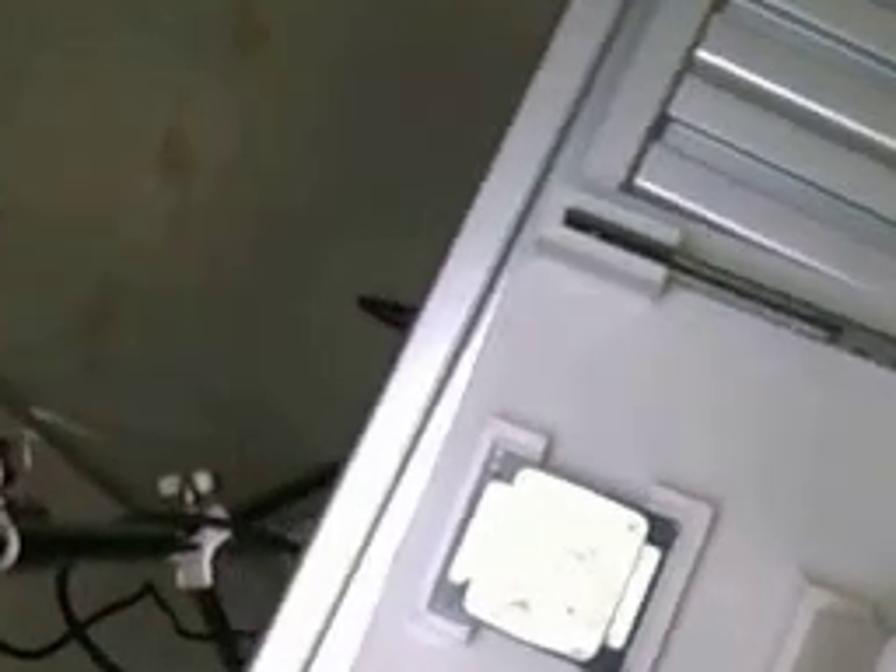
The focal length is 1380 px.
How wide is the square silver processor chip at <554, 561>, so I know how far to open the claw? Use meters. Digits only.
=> 0.051
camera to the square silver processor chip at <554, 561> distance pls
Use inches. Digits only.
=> 14.2
